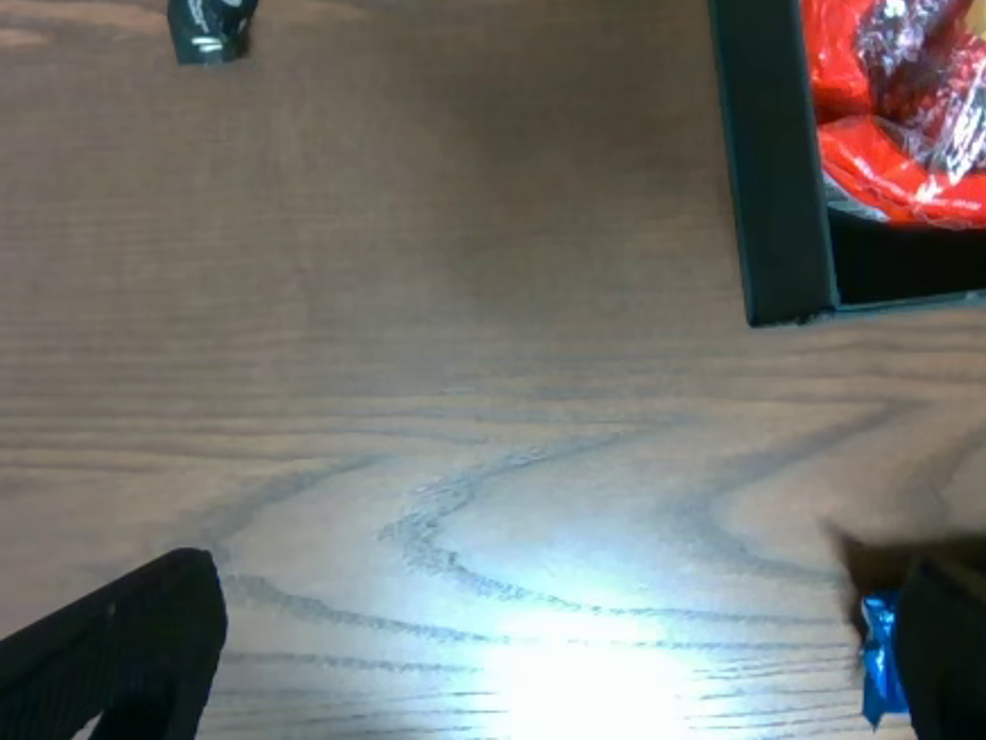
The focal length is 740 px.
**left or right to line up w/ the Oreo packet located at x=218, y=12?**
Left.

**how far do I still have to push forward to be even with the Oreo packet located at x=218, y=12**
9.3in.

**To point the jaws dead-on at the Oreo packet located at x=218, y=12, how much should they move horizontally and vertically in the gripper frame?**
5.1in left; 2.4in up.

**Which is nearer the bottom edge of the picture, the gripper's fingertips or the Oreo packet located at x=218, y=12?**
The gripper's fingertips.

